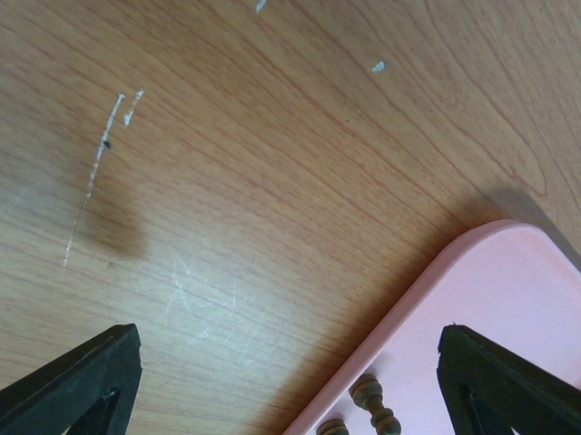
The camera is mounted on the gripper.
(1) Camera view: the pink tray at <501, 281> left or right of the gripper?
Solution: right
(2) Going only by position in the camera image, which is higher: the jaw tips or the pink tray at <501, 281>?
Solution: the pink tray at <501, 281>
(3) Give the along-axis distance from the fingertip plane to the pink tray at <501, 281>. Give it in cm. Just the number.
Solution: 7.5
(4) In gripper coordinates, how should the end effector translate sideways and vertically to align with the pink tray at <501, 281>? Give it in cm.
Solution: 10.5 to the right / 3.0 down
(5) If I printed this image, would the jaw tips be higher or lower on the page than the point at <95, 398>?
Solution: higher
